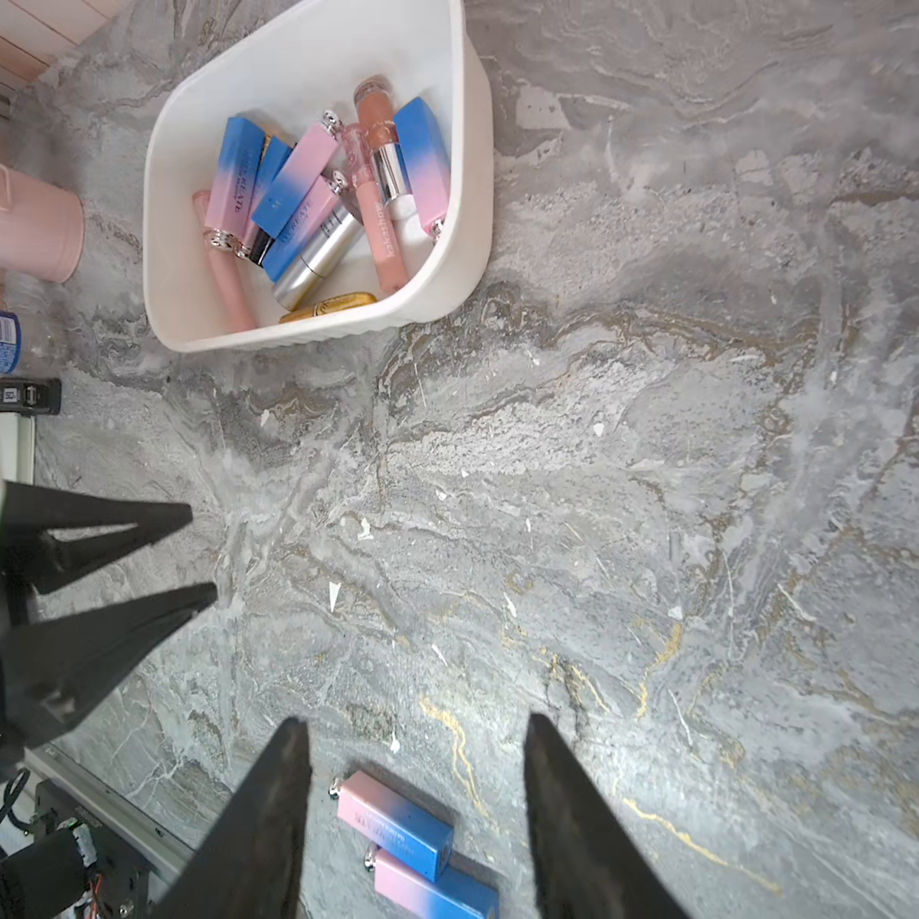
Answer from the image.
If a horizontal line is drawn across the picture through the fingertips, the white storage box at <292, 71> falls above it.
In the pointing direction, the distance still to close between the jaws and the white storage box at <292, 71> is 33.1 centimetres.
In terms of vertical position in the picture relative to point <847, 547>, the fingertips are further down.
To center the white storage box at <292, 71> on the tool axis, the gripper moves 8.4 centimetres to the left and 14.5 centimetres up.
